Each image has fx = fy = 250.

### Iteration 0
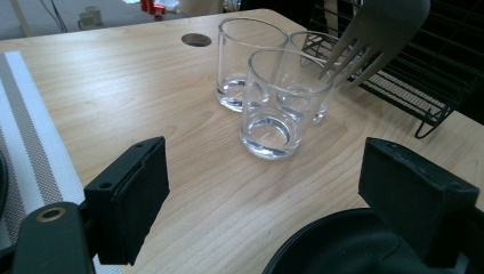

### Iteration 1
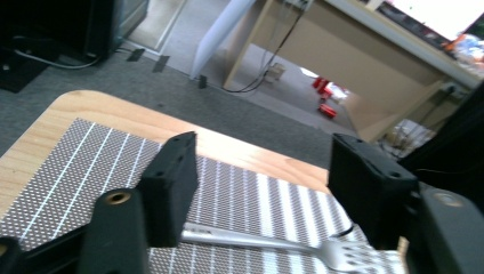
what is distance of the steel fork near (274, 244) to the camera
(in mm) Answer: 185 mm
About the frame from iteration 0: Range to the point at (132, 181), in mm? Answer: 71 mm
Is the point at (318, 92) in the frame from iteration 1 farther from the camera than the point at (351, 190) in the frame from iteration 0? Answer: yes
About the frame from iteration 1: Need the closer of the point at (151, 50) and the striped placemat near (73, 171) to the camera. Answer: the striped placemat near (73, 171)
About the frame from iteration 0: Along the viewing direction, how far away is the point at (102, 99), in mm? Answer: 271 mm
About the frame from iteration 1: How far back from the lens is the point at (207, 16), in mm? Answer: 2212 mm
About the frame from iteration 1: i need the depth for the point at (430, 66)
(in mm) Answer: 1428 mm
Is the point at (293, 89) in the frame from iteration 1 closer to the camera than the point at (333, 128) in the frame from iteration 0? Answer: no
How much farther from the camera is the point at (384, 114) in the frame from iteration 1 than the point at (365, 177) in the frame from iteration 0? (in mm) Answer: 1712 mm
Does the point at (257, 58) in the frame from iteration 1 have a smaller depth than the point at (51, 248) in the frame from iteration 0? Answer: no
